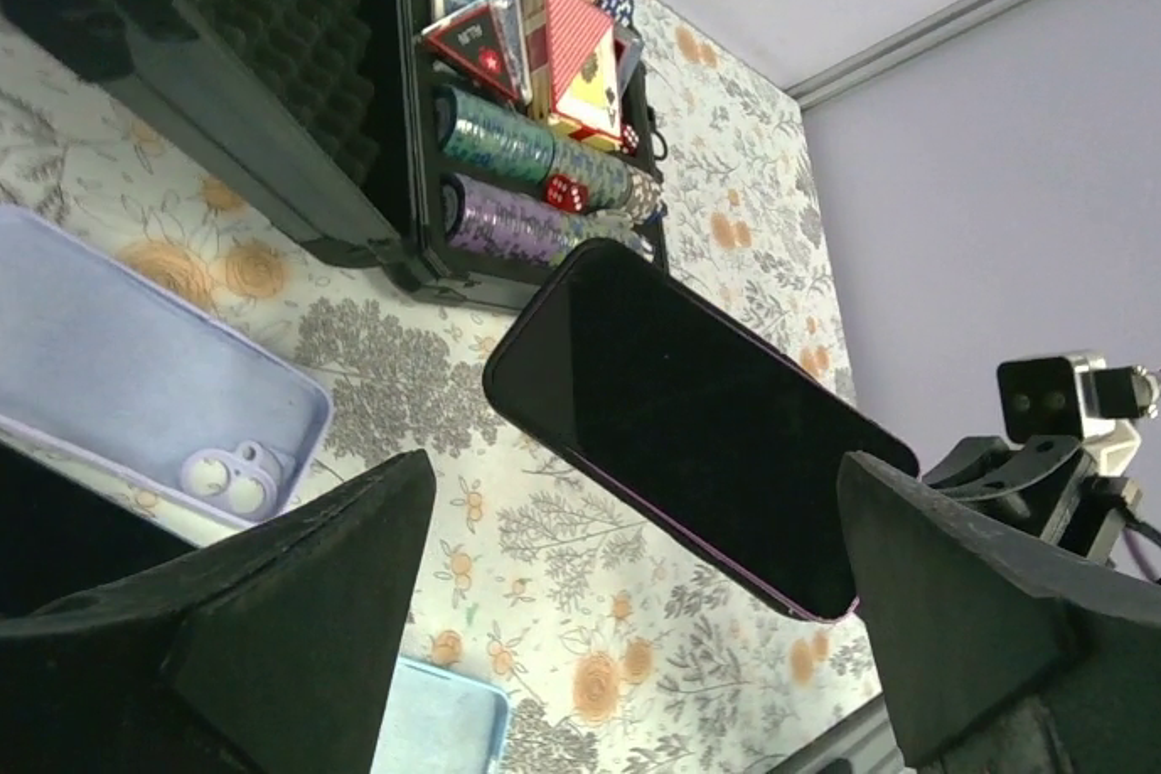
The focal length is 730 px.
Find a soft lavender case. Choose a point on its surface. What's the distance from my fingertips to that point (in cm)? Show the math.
Where the fingertips would meet: at (633, 468), depth ~ 14.9 cm
Soft lavender case: at (81, 361), depth ~ 27.9 cm
Ahead = object depth - fingertip depth = 27.9 - 14.9 = 13.0 cm
Right of the fingertips ~ -21.7 cm
Down from the fingertips ~ -2.5 cm
Straight-line distance = sqrt(ahead**2 + right**2 + down**2) = sqrt(13.0**2 + (-21.7)**2 + (-2.5)**2) = 25.4 cm
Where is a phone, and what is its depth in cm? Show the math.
Pixel: (627, 376)
Edges: (647, 516), (767, 346)
Span in the image = sqrt((767 - 647)**2 + (516 - 346)**2) = 208 px
True span ~ 7.2 cm
Distance = focal length * true span / span in the image = 730 * 7.2 / 208 = 25.3 cm
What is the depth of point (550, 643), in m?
0.431
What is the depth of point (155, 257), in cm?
31.3
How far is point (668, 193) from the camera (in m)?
0.646
